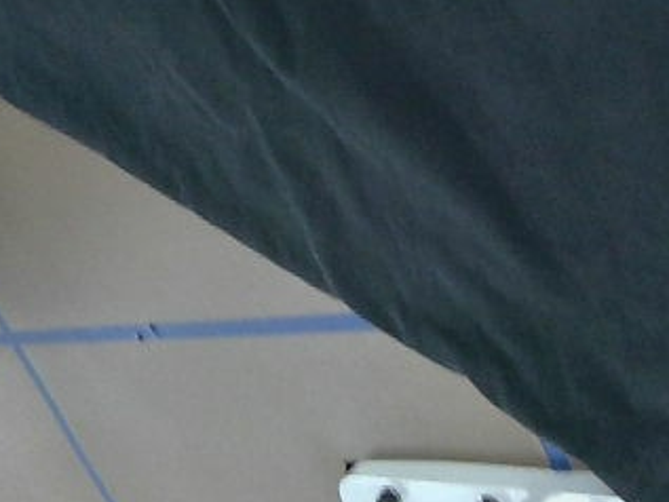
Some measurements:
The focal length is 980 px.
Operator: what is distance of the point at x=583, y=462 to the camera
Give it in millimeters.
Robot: 409 mm
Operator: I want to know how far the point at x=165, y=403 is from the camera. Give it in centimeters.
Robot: 60 cm
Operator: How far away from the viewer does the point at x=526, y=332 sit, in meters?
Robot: 0.39 m
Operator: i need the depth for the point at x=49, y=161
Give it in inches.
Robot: 21 in
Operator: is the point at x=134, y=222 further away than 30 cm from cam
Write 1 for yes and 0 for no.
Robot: 1
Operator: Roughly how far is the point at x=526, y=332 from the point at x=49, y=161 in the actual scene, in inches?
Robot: 11 in
